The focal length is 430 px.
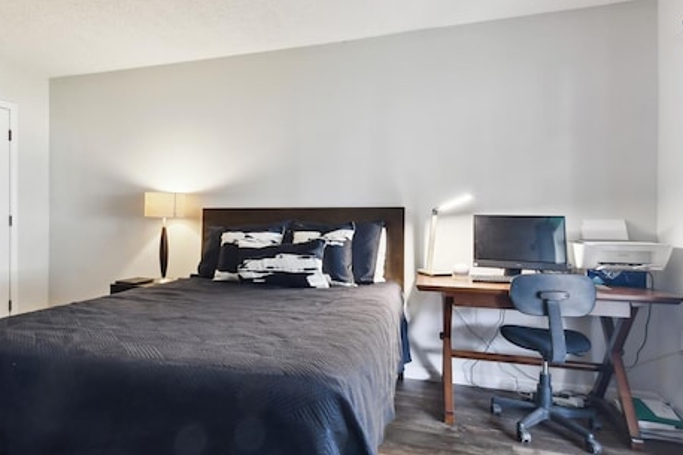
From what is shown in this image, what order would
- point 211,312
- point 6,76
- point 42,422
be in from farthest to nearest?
point 6,76, point 211,312, point 42,422

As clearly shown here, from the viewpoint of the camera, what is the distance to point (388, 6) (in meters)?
2.75

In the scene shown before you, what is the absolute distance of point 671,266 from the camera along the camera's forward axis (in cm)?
266

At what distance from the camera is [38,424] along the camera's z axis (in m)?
1.12

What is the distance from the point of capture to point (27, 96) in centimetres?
362

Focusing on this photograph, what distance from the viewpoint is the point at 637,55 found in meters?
2.86

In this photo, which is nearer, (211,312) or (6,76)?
(211,312)

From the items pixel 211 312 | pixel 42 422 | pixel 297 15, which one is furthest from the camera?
pixel 297 15

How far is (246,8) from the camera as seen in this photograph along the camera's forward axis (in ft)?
8.78

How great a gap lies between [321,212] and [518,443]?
184 cm

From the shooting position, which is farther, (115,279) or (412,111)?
(115,279)

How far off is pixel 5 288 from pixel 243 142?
245cm

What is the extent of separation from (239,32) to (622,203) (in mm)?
2741

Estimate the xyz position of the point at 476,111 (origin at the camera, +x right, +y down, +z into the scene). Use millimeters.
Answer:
(899, -792, 3059)

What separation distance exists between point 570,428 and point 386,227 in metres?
1.53

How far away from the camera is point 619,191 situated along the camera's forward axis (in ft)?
9.44

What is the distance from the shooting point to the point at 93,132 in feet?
12.3

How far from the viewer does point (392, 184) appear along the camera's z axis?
10.4 ft

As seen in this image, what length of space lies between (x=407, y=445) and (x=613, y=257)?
151 centimetres

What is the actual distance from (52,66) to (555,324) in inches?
167

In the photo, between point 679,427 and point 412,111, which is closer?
point 679,427

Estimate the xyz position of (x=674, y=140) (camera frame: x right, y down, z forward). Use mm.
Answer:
(1843, -486, 2652)

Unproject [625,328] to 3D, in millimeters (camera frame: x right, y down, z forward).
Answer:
(1460, 527, 2447)
